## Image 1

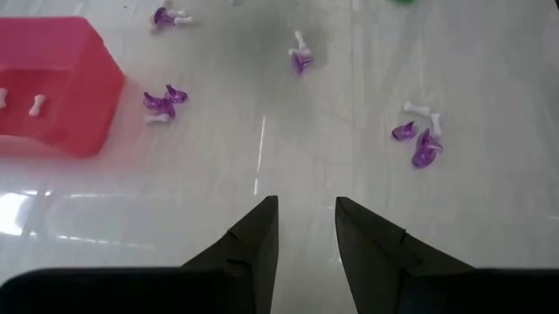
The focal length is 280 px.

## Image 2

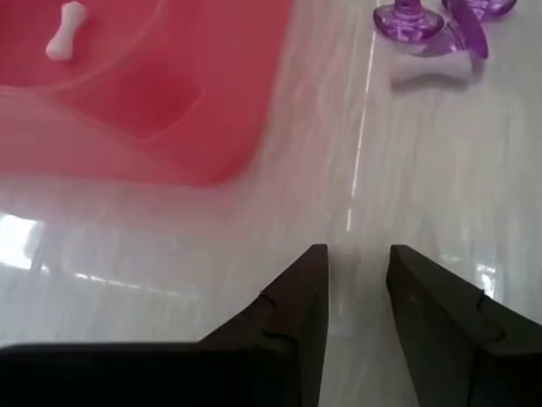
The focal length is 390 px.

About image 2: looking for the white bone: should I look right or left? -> left
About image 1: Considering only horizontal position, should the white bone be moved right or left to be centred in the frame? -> right
